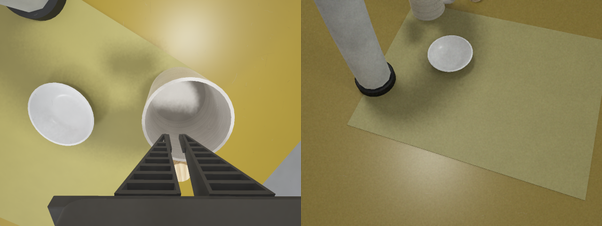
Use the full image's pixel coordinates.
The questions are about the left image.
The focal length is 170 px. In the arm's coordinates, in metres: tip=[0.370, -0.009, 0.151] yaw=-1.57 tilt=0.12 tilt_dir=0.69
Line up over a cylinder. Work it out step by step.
Cylinder: at (181, 170)
Spot straight below the gripper: (168, 96)
Error right in the picture ≈ 0.028 m
Error up in the picture ≈ -0.122 m
Picture right, in the arm's axes = (cos(yaw), sin(yaw)) = (cos(-1.57), sin(-1.57)) = (0.001, -1.000)
Picture up, in the arm's axes = (-sin(yaw), cos(yaw)) = (1.000, 0.001)
Move = error right × picture right + error up × picture up = 0.028 × (0.001, -1.000) + (-0.122) × (1.000, 0.001) = (-0.122, -0.028) m
New position = tip + move = (0.370, -0.009) + (-0.122, -0.028) = (0.248, -0.037) m
Distance to move = √((-0.122)² + (-0.028)²) = 0.125 m
Lined up to begin with (within 0.02 m)? 0.125 ≥ 0.02, so no
